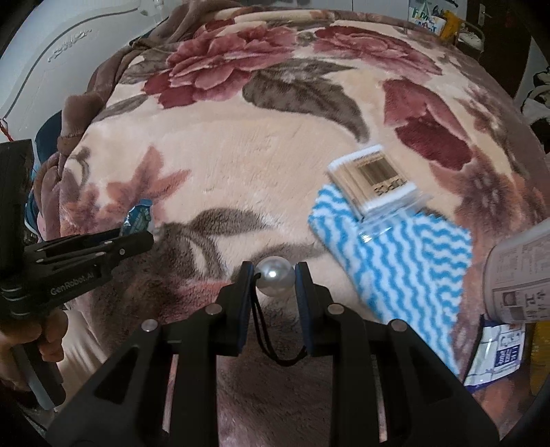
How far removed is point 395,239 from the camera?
0.168 metres

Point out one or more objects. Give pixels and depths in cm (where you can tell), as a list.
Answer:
- blue-and-white pouch (498,354)
- printed label (519,279)
- blue-and-white wavy cloth (406,268): 15.6 cm
- pearl bead (276,280): 11.2 cm

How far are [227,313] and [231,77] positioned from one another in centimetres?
52.0

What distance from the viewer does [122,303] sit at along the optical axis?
7.35 inches

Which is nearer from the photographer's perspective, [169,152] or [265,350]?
[265,350]

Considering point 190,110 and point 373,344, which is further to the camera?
point 190,110

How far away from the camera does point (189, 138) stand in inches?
11.60

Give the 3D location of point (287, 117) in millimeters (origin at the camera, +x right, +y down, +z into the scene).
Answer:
(22, -142, 271)

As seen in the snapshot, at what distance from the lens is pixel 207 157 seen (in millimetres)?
268

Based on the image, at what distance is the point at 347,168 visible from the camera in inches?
7.79

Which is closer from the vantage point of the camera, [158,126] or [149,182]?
[149,182]

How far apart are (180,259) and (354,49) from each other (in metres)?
0.632

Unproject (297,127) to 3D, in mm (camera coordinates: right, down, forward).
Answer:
(33, -120, 257)

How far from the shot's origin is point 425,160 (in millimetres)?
206

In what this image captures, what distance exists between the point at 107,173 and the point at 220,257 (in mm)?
283

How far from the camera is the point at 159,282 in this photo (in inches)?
7.80

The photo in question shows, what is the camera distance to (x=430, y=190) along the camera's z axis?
183 mm

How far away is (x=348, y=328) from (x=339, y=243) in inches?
4.34
